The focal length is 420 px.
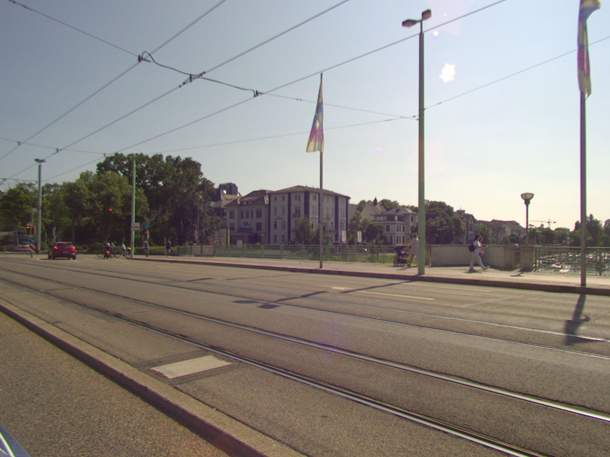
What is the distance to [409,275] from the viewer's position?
1744 centimetres

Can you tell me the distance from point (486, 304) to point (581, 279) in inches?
296

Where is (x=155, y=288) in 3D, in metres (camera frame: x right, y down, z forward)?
(-4.48, 1.76, 12.89)

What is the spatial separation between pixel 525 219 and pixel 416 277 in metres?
5.99

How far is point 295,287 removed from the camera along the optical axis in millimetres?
13894

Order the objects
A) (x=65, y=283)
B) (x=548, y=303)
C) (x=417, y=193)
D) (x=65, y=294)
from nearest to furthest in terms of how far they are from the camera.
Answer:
(x=548, y=303) → (x=65, y=294) → (x=65, y=283) → (x=417, y=193)

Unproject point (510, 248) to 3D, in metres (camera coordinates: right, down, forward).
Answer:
(9.52, 0.90, 18.69)

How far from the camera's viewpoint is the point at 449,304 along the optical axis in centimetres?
985

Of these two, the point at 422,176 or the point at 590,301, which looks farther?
the point at 422,176

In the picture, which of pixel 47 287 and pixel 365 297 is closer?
pixel 365 297

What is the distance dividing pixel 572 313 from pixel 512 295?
140 inches

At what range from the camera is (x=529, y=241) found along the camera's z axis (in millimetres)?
18358

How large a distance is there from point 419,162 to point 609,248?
27.2 ft

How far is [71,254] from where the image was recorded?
124 feet

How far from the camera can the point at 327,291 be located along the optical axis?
1275 cm

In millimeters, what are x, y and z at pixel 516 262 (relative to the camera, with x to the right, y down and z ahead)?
(9864, 1544, 18766)

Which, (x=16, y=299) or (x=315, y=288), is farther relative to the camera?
(x=315, y=288)

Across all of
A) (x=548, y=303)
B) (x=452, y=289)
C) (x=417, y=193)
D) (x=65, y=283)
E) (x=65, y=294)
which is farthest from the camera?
(x=417, y=193)

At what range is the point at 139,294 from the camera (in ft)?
37.4

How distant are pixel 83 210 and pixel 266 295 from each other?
215ft

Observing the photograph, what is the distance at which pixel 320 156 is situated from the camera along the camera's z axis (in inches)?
852

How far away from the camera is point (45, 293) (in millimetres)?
12018

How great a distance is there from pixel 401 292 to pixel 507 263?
9082 millimetres
